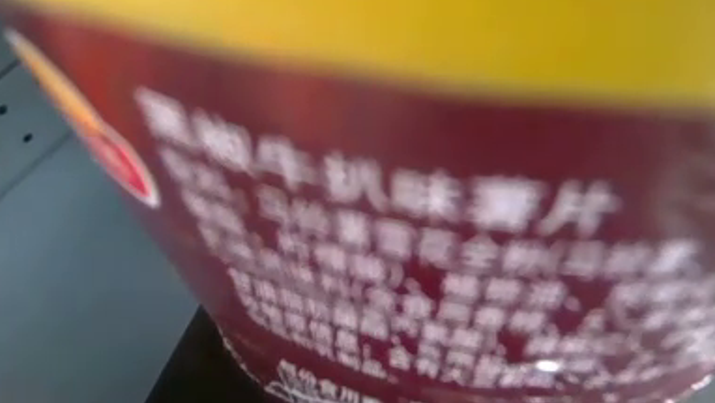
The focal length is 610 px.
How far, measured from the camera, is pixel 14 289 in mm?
323

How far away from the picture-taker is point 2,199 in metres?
0.319

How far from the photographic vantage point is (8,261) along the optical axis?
0.322m

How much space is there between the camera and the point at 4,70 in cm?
30.0
